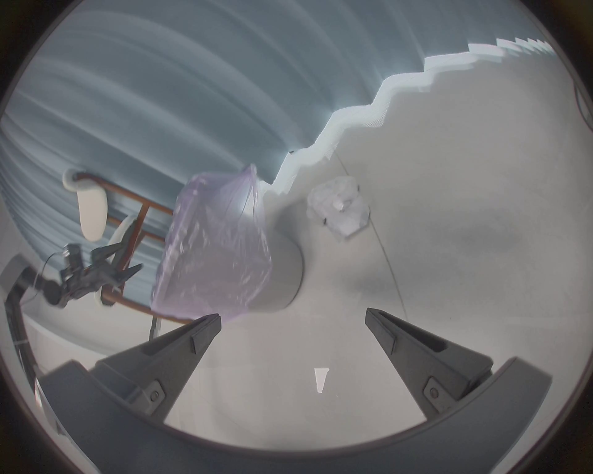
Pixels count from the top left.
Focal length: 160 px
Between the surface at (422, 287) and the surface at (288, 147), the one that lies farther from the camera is the surface at (288, 147).
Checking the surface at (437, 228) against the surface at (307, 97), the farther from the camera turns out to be the surface at (307, 97).
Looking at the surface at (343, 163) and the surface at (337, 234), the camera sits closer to the surface at (337, 234).
